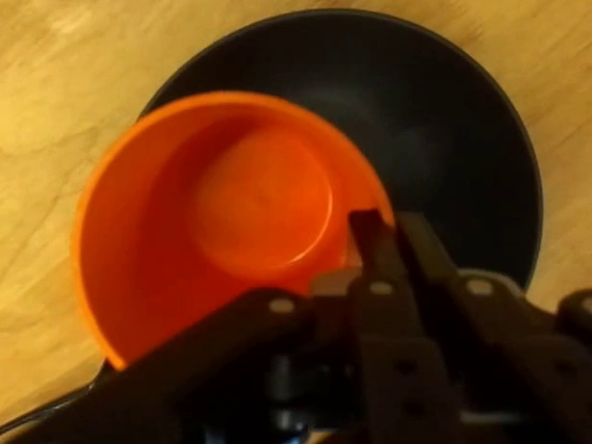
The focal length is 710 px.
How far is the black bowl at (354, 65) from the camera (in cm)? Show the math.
True size ≈ 13.7 cm
Edges: (220, 39), (541, 195)
Apparent size = √((541 − 220)² + (195 − 39)²) = 357 px
Depth = focal length × true size ÷ apparent size = 710 × 13.7 ÷ 357 = 27.2 cm
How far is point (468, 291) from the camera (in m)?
0.128
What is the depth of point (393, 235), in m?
0.155
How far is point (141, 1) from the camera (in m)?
0.315
